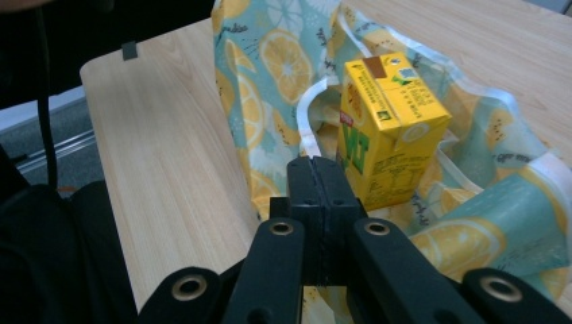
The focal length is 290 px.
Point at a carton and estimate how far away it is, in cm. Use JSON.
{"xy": [387, 127], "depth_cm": 15.3}
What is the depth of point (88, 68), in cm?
41.5
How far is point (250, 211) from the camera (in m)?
0.25
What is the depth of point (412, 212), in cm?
21.9
